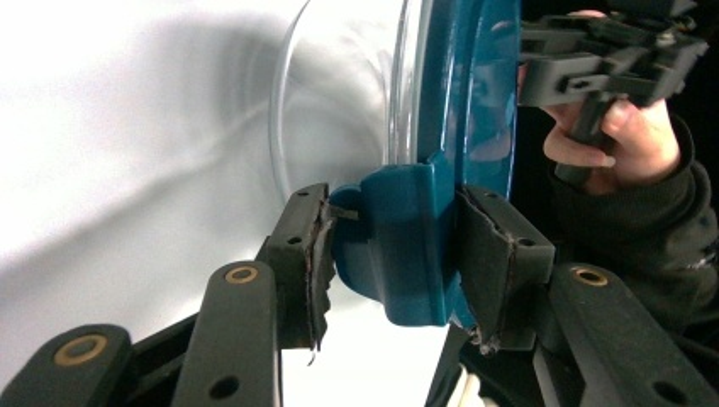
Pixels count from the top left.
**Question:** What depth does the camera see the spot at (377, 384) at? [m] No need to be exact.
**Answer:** Depth: 0.18 m.

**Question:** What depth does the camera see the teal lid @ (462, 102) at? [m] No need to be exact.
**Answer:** Depth: 0.10 m.

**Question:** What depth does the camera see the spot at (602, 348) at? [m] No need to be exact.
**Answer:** Depth: 0.05 m.

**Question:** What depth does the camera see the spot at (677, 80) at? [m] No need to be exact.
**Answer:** Depth: 0.21 m.

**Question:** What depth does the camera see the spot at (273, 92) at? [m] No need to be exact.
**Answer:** Depth: 0.18 m.

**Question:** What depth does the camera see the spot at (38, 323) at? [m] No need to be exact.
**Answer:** Depth: 0.09 m.

